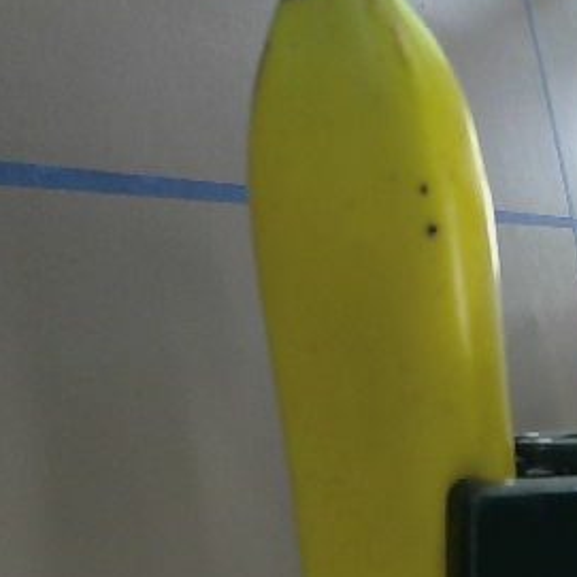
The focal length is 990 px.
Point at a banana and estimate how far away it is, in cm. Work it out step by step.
Location: (369, 196)
Edge pixels: (289, 451), (509, 431)
Size in the image = sqrt((509 - 289)**2 + (451 - 431)**2) = 221 px
Physical size ~ 3.5 cm
Distance from the camera = focal length * physical size / size in the image = 990 * 3.5 / 221 = 15.7 cm
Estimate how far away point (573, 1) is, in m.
1.070
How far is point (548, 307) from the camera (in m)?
0.868
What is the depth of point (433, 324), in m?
0.148
